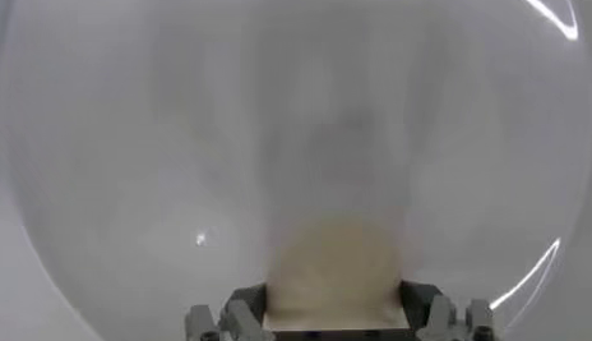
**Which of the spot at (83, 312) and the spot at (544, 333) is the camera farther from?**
The spot at (544, 333)

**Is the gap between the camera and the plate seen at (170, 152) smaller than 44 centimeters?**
Yep

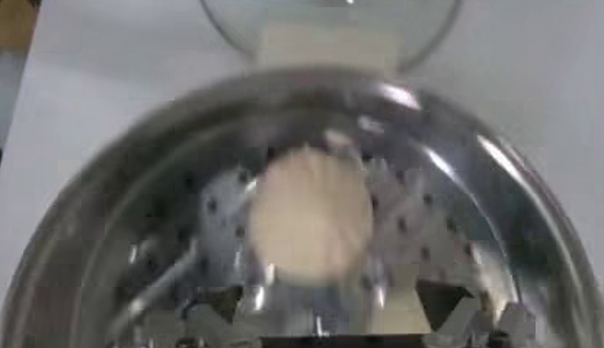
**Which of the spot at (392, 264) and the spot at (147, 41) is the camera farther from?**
The spot at (147, 41)

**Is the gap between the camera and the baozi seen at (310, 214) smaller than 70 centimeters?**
Yep

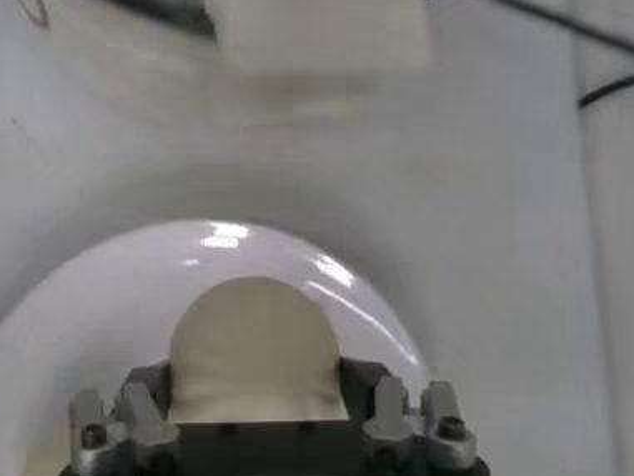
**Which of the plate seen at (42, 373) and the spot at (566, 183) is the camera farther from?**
The spot at (566, 183)

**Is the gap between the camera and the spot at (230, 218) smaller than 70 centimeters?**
Yep

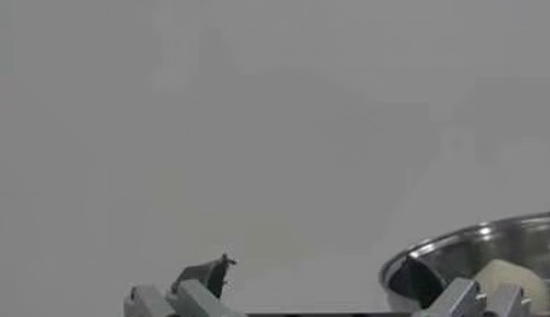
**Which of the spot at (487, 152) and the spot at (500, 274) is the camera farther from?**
The spot at (487, 152)

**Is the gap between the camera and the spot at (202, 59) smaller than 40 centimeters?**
Nope

